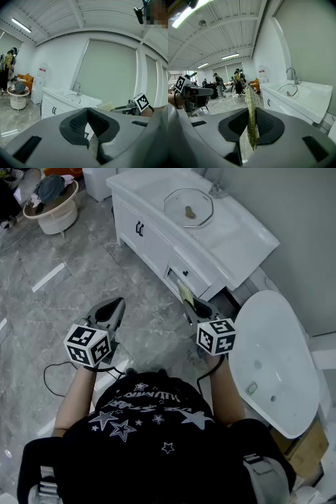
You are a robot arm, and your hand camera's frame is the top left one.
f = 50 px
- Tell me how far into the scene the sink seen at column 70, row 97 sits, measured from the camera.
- 3.2 feet.
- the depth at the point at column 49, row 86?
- 4.5 feet.
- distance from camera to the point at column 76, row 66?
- 3.9 feet.
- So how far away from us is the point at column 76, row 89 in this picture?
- 4.2 feet.
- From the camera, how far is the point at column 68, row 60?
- 4.2 feet.
